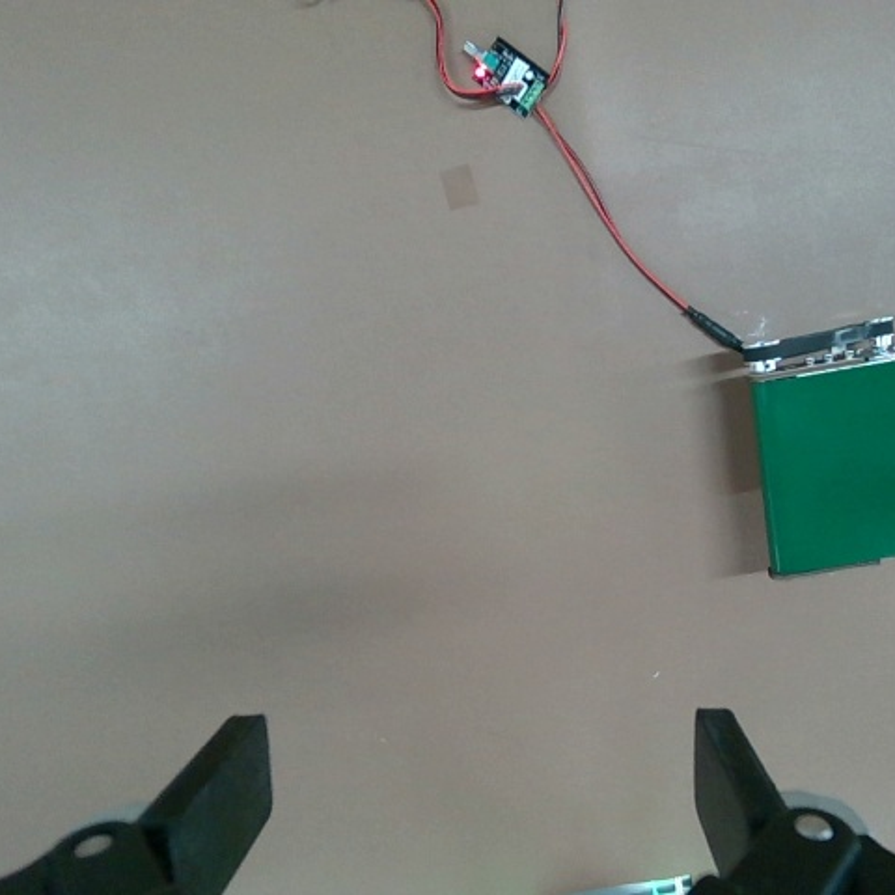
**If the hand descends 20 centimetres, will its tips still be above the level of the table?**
yes

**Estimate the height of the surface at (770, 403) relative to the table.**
about 6.7 centimetres

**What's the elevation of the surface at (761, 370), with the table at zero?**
about 6.3 centimetres

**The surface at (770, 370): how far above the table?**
about 6.3 centimetres

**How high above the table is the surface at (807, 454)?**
about 6.7 centimetres

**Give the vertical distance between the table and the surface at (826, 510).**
about 6.9 centimetres

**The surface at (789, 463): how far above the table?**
about 6.7 centimetres

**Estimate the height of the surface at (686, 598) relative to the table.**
about 0.0 centimetres

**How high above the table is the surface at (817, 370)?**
about 6.6 centimetres

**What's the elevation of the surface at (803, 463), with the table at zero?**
about 6.7 centimetres

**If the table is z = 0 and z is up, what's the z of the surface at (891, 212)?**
about 0.0 centimetres

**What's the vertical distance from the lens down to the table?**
about 58.2 centimetres

